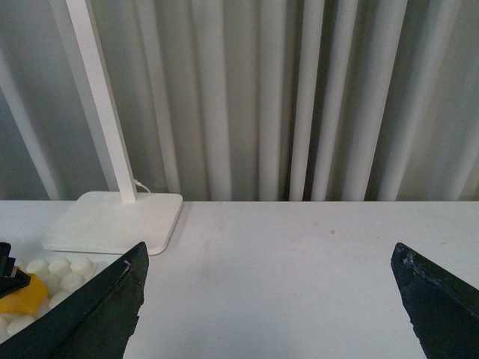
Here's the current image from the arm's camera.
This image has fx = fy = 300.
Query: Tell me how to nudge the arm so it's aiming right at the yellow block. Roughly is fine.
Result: Left 26 cm and down 22 cm.
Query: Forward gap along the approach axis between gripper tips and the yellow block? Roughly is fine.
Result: 15 cm.
